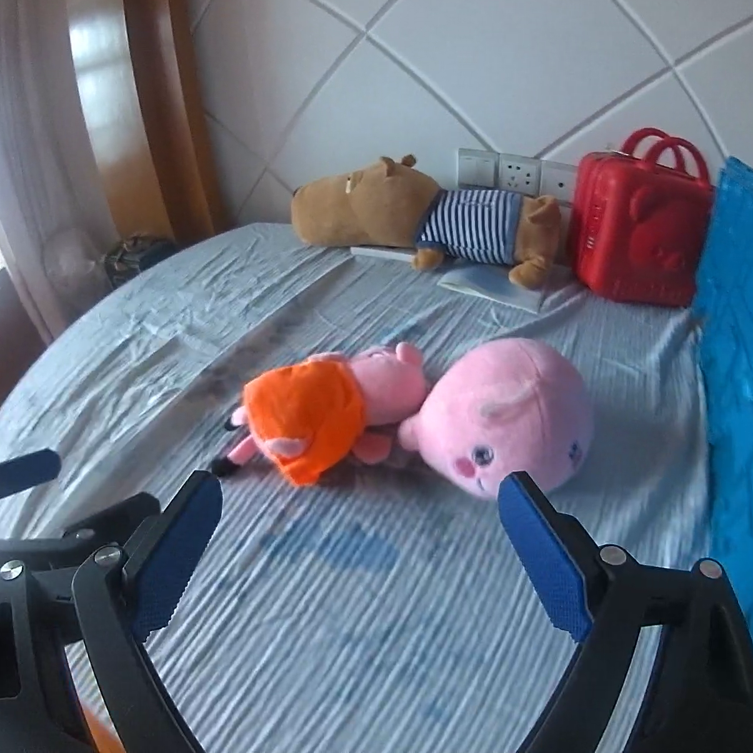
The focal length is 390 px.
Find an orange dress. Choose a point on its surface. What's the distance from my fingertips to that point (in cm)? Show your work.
Where the fingertips would meet: at (363, 473), depth ≈ 12.9 cm
Orange dress: at (311, 402), depth ≈ 33.5 cm
Ahead = object depth - fingertip depth = 33.5 - 12.9 = 20.6 cm
Right of the fingertips ≈ -4.4 cm
Down from the fingertips ≈ -0.6 cm
Straight-line distance = √(ahead² + right² + down²) = √(20.6² + (-4.4)² + (-0.6)²) = 21.1 cm
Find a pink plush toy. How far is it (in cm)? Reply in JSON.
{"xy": [512, 407], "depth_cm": 27.3}
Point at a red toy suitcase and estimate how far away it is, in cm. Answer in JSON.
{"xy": [641, 215], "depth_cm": 41.9}
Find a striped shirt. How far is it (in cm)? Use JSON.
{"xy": [470, 224], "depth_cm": 56.6}
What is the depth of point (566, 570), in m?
0.07
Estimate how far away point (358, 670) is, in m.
0.23
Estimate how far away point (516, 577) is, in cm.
27.5
